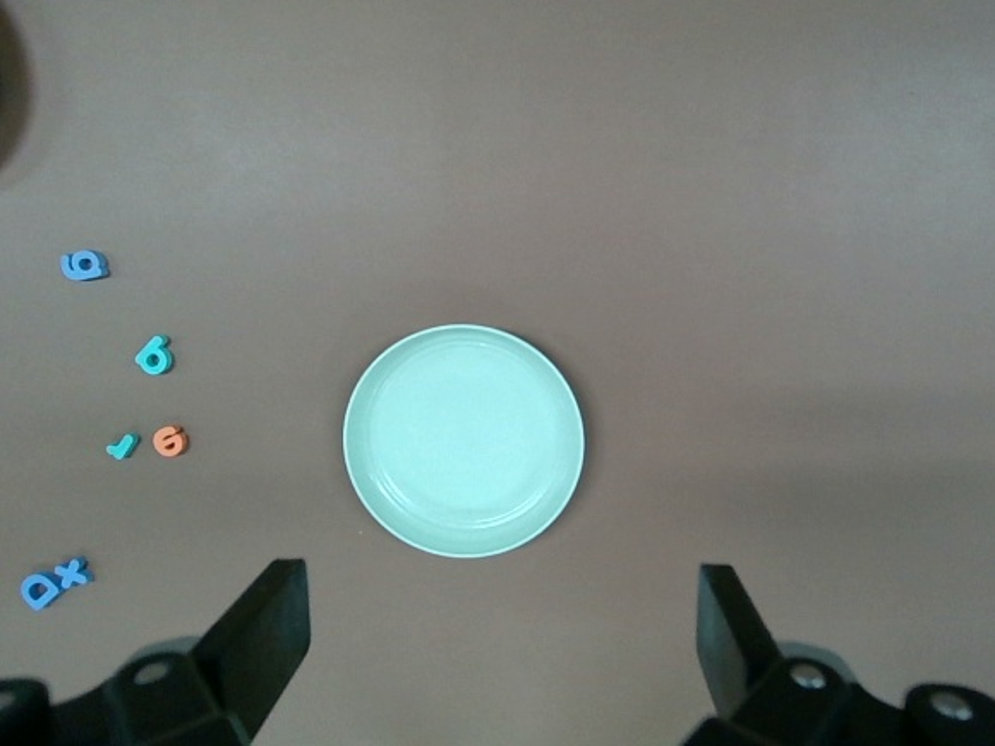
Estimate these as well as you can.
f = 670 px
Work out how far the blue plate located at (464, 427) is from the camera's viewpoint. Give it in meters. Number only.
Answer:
0.565
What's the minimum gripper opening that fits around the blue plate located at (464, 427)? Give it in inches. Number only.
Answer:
7.9
